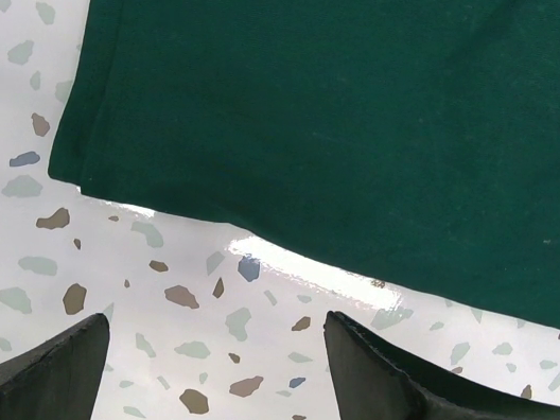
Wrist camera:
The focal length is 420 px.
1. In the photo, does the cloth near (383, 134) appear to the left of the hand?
no
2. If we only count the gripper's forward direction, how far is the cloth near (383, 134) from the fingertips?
0.101 m
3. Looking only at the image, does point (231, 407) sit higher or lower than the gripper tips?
lower
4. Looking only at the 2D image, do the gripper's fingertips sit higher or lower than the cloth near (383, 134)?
lower
